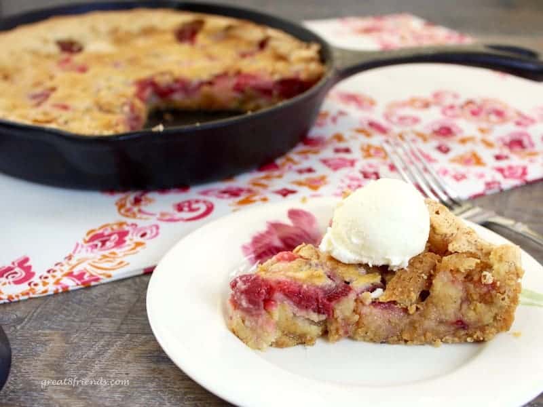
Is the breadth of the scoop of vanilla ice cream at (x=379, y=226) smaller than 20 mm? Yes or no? no
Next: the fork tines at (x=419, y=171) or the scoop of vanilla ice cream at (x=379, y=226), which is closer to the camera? the scoop of vanilla ice cream
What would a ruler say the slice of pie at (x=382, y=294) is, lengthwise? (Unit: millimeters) 108 mm
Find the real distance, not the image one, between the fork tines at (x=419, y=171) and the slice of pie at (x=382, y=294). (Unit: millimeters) 156 mm
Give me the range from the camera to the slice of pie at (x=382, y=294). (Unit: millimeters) 373 mm
